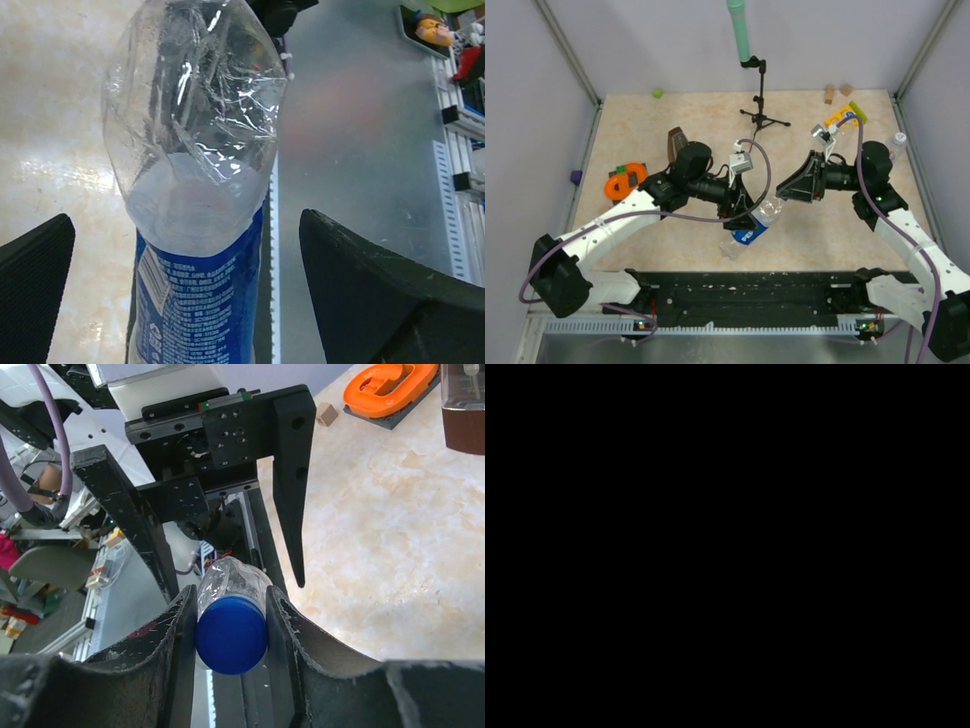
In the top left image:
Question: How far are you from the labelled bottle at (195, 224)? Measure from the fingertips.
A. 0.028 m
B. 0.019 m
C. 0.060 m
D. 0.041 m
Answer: D

